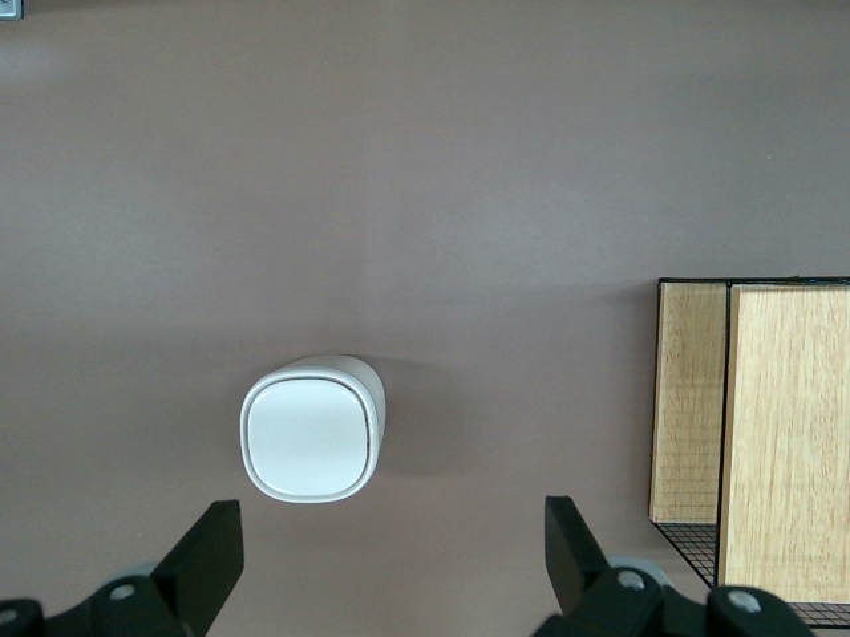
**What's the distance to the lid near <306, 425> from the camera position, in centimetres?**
48.6

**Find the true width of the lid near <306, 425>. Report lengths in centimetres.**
12.4

